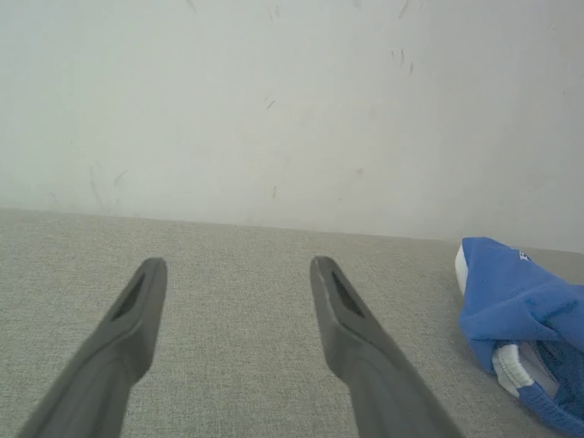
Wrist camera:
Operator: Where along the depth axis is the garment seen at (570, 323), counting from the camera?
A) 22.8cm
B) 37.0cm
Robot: A
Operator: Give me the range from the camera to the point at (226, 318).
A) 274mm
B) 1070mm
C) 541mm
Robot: A
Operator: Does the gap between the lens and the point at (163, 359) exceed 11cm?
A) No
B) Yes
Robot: B
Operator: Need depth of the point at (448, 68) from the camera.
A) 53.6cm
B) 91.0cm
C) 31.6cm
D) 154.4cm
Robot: A
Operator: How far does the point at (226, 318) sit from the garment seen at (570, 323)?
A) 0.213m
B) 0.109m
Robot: A
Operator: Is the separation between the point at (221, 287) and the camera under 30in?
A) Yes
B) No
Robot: A
